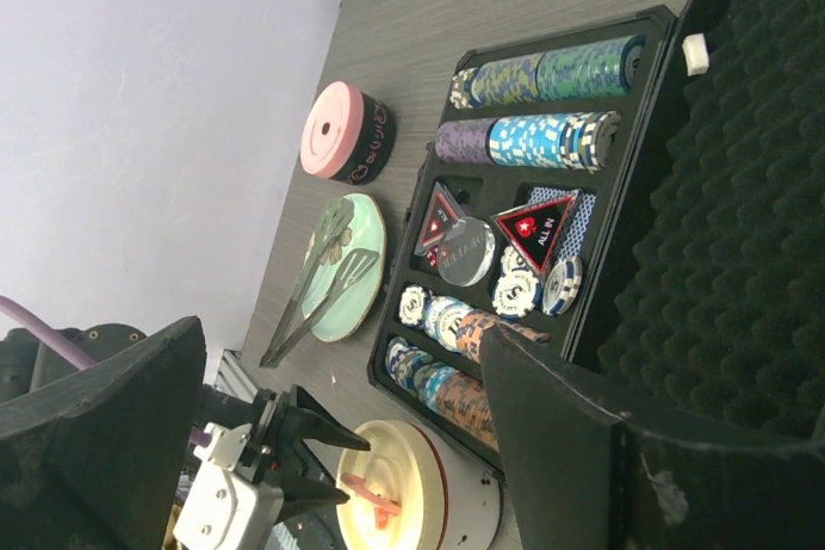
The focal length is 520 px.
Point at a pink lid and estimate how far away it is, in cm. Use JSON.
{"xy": [330, 131], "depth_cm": 65.5}
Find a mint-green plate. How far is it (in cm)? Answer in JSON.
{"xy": [341, 320], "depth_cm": 63.8}
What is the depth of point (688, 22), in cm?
30.2
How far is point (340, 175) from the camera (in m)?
0.664
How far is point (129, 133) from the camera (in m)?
0.851
